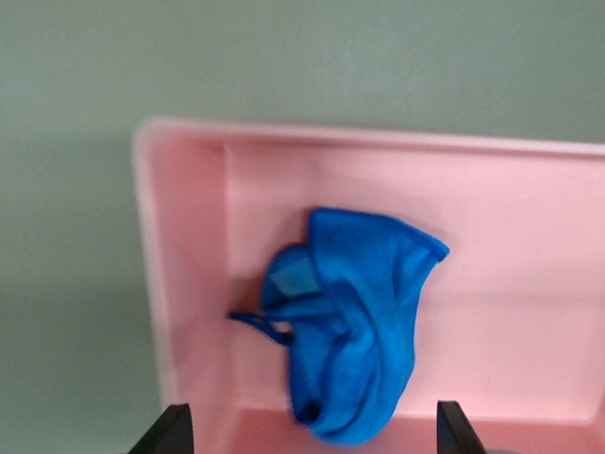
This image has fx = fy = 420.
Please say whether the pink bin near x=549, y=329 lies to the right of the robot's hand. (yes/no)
Yes
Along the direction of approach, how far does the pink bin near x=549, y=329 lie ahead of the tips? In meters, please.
Around 0.150 m to go.
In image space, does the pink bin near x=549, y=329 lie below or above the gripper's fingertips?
The pink bin near x=549, y=329 appears above the gripper's fingertips in the image.
